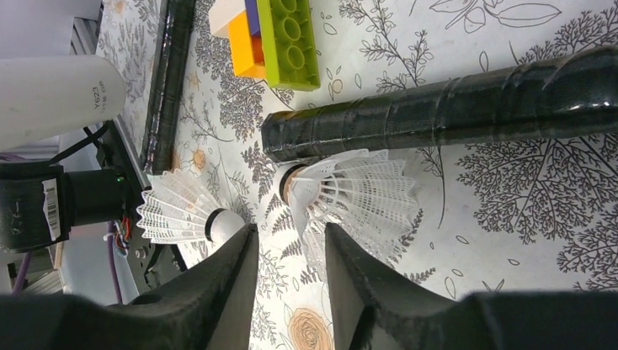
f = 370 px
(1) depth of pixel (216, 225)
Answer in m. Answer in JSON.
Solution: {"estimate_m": 0.258}
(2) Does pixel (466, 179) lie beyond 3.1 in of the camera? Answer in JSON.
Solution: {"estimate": true}
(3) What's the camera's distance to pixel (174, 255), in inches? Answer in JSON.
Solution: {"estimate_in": 14.4}
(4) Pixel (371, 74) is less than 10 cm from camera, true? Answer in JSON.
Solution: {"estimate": false}
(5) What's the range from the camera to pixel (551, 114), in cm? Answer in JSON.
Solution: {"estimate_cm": 11.6}
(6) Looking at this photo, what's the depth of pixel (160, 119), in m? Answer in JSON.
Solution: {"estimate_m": 0.320}
